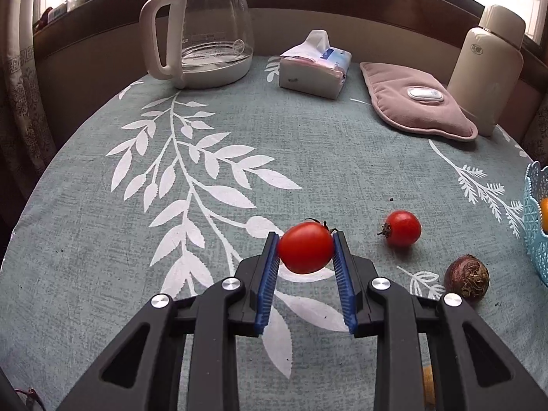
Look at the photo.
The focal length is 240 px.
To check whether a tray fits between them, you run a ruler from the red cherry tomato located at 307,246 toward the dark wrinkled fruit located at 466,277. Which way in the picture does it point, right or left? right
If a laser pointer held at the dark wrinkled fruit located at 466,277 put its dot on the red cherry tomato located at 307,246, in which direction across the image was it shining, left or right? left
